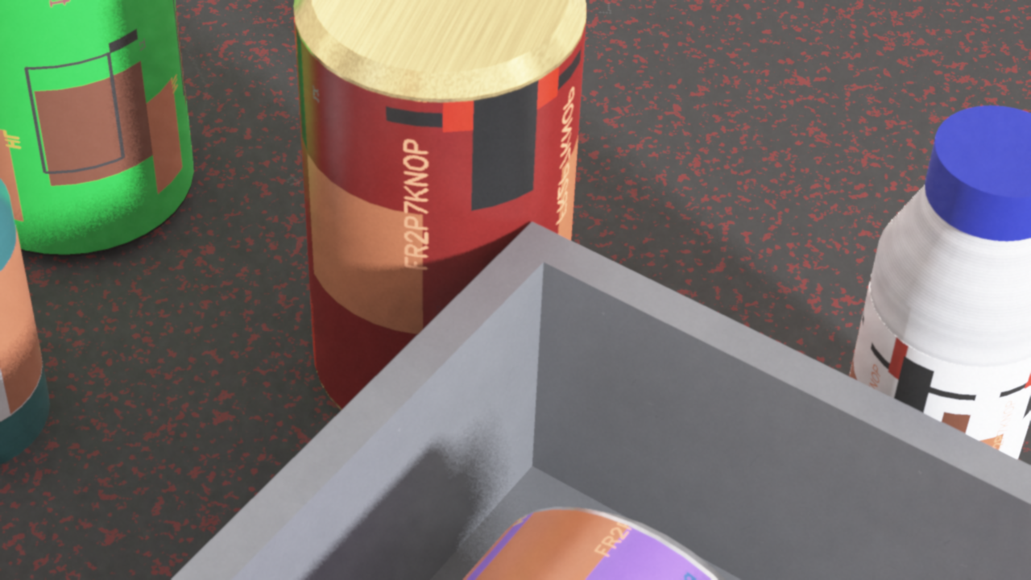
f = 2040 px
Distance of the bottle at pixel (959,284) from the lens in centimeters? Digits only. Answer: 44.6
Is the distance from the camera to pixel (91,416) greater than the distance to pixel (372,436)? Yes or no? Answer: Yes.
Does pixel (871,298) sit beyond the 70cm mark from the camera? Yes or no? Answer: No.
